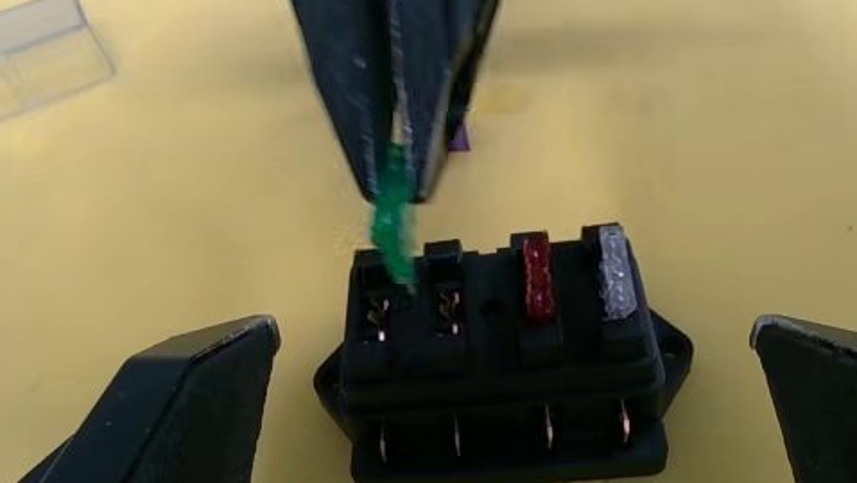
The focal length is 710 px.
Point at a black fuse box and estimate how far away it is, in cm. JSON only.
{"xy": [526, 368], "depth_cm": 12.8}
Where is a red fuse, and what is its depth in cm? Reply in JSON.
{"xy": [538, 248], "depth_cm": 13.6}
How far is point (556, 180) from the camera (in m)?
0.20
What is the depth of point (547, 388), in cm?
12.8
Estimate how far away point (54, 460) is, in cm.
6.3
